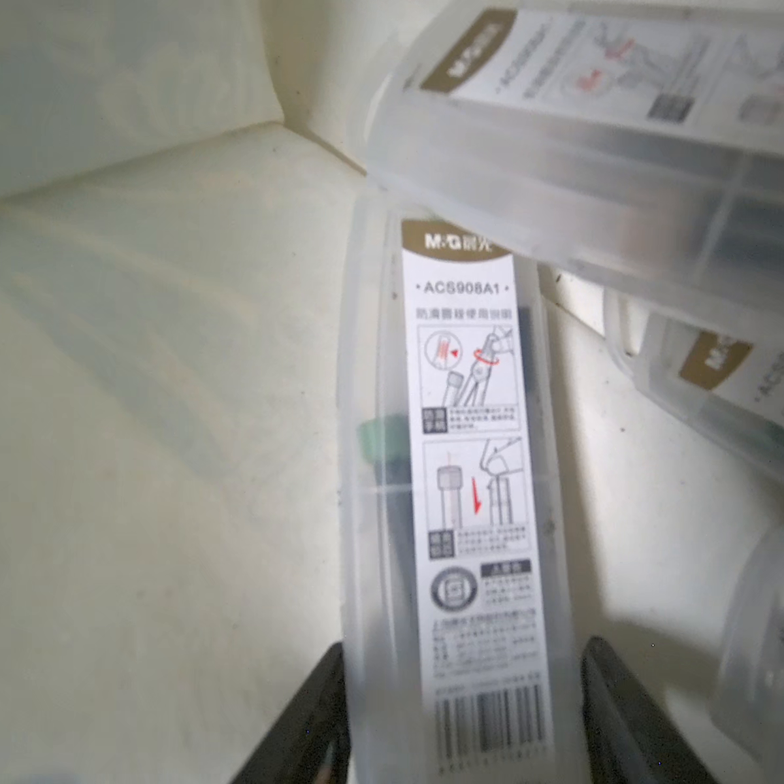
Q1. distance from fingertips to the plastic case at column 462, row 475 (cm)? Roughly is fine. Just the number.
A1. 4

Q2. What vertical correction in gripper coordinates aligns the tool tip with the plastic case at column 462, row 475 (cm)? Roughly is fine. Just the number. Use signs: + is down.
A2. -3

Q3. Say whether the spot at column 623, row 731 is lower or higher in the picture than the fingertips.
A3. lower

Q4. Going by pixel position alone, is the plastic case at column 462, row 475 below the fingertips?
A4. no

